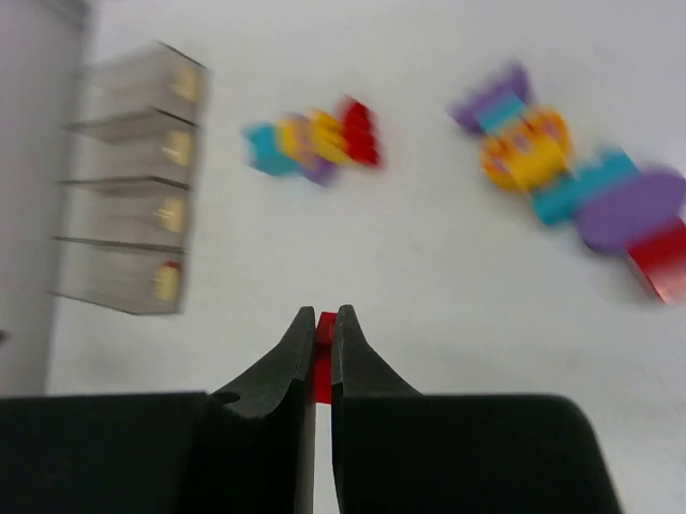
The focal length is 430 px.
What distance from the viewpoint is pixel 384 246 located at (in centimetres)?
39.4

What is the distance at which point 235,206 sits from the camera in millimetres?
497

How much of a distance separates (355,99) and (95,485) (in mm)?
429

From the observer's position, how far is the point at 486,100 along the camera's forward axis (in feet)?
1.059

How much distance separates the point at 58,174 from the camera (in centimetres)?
76.5

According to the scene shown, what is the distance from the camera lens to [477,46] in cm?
36.0

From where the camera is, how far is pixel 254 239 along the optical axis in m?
0.478

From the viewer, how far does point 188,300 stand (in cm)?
52.9

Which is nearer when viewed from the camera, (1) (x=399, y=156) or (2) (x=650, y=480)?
(2) (x=650, y=480)

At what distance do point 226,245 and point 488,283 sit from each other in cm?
30.3

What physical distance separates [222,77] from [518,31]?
13.69 inches

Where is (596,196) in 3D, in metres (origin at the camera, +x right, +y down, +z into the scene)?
(0.162, -0.041, 0.271)

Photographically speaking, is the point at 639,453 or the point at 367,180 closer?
the point at 639,453

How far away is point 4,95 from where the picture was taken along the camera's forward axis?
686 millimetres

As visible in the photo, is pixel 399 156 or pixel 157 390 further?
pixel 157 390

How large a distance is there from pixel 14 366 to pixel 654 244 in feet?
3.007

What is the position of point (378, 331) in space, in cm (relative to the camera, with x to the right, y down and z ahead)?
(3.1, 6.6, 39.1)

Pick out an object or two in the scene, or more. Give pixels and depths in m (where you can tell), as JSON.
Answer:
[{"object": "red lego", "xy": [324, 362]}, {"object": "bins", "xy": [129, 193], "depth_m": 0.609}]
